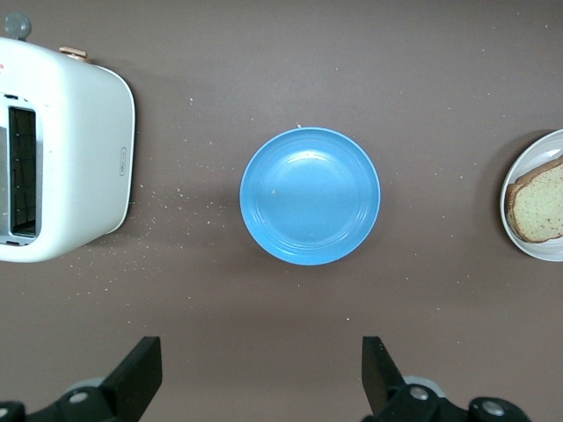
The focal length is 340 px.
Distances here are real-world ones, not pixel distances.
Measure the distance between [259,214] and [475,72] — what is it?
0.36m

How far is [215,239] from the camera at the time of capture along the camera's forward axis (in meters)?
0.52

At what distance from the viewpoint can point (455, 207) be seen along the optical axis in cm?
51.1

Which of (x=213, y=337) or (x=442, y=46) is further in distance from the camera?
(x=213, y=337)

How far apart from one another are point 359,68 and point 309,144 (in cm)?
12.5

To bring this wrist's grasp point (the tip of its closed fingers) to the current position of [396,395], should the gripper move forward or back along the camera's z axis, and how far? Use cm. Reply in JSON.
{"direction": "back", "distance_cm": 5.8}

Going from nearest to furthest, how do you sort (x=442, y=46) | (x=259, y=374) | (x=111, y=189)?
(x=111, y=189) → (x=442, y=46) → (x=259, y=374)

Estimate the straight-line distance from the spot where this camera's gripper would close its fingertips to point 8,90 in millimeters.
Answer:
341

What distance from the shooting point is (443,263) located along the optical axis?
1.738ft

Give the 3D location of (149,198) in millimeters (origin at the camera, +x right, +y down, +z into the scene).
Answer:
(-200, -25, 502)

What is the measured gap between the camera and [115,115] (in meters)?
0.41

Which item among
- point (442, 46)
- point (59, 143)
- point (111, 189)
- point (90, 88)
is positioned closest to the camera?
point (59, 143)

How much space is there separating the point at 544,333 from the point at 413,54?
49.7 cm

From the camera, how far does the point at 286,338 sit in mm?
555

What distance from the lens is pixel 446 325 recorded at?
1.815 feet

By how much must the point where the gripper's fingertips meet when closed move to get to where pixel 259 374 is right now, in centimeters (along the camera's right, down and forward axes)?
(-3.1, 20.6, 40.5)

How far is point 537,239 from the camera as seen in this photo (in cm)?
50.0

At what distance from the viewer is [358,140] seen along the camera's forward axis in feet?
1.60

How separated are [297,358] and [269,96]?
1.362ft

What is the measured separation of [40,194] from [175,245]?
0.21 m

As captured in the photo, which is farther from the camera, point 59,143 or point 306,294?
point 306,294

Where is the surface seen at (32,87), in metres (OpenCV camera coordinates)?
(-0.235, -0.119, 0.314)

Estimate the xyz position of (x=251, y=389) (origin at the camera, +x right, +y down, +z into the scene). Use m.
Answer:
(-0.057, 0.296, 0.576)

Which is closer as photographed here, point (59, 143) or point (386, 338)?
point (59, 143)

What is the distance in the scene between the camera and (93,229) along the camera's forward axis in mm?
409

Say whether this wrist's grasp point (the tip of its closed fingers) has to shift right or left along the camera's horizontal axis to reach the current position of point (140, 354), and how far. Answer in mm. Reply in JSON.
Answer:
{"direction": "left", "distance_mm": 45}

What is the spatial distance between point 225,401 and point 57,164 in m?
0.46
